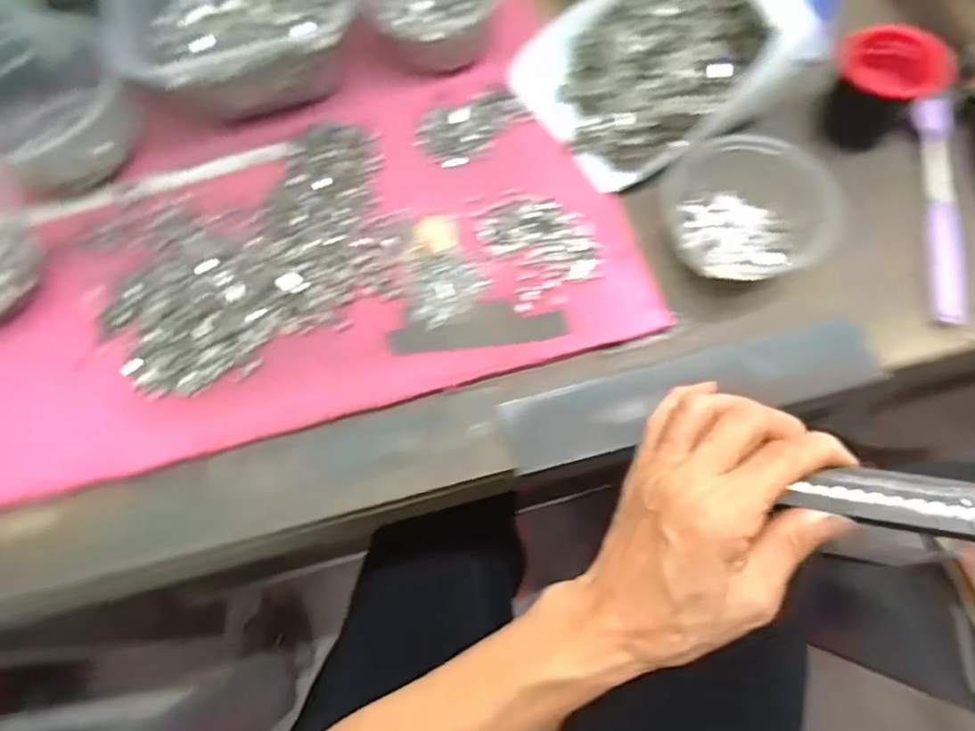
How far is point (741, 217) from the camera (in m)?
0.382
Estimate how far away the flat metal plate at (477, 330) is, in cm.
41.2
